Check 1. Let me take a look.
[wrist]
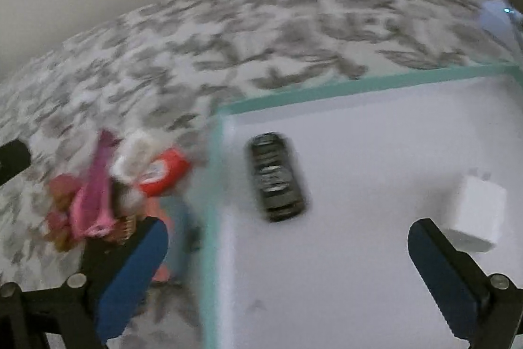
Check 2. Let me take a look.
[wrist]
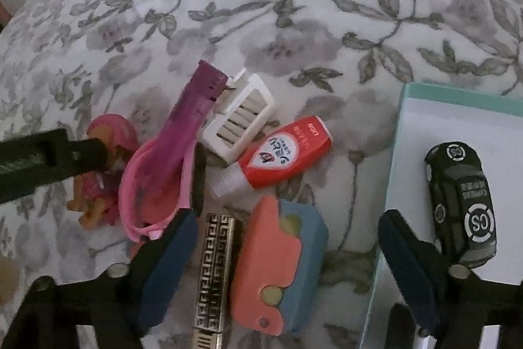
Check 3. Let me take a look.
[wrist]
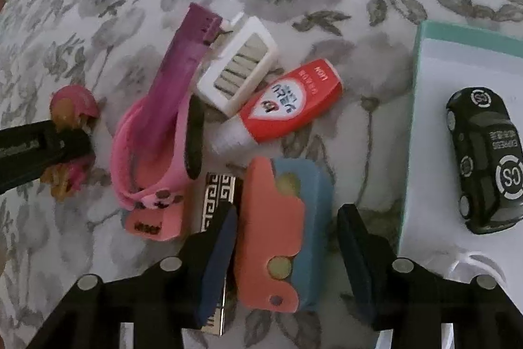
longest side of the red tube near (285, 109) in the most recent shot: 7 cm
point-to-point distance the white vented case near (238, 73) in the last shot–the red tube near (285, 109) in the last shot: 3 cm
